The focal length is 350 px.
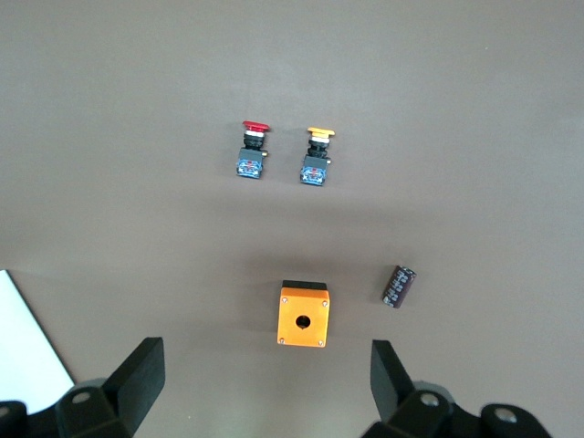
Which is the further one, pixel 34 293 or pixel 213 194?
pixel 34 293

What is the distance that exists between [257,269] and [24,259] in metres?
0.383

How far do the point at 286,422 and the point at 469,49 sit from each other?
0.672m

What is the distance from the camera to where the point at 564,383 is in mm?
602

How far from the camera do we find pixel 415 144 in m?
0.521

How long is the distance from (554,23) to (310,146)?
373 mm

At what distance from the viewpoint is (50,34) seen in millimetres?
497

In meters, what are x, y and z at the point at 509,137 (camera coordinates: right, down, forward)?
(0.317, -0.123, 0.516)

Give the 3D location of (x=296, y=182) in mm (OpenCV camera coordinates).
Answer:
(3, -58, 536)

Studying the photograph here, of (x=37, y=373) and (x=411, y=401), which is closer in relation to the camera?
(x=411, y=401)

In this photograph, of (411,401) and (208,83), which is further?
(208,83)

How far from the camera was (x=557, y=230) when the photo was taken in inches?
21.45

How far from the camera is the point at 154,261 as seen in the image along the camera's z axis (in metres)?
0.568

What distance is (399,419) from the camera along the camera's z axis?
0.320 ft

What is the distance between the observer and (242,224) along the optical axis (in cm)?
55.2

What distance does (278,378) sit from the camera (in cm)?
61.0

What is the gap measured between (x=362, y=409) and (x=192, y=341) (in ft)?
1.053
